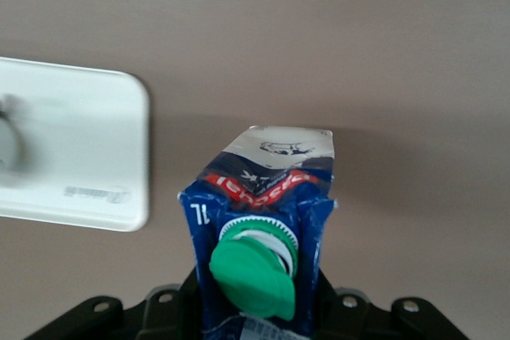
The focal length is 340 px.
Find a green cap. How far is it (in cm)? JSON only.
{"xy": [251, 274], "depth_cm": 13.2}
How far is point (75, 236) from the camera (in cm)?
48.3
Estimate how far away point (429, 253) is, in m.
0.47
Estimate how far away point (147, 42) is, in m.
0.40
